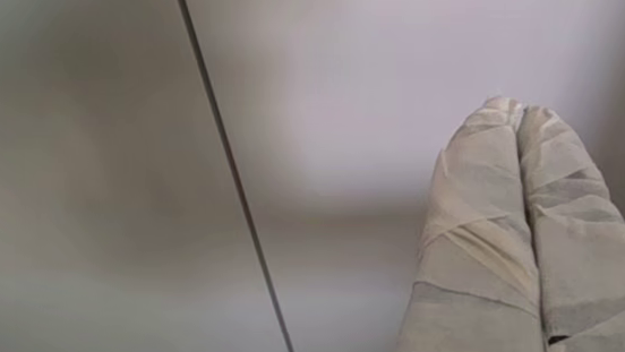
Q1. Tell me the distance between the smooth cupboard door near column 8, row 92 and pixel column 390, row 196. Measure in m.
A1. 0.257 metres

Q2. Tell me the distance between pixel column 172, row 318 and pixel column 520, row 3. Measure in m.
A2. 0.396 metres

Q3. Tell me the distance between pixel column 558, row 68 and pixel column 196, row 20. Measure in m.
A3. 0.232 metres

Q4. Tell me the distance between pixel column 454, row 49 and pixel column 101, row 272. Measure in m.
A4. 0.325 metres

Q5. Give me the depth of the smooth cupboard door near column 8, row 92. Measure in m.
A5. 0.479 metres

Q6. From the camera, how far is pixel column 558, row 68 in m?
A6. 0.477 metres

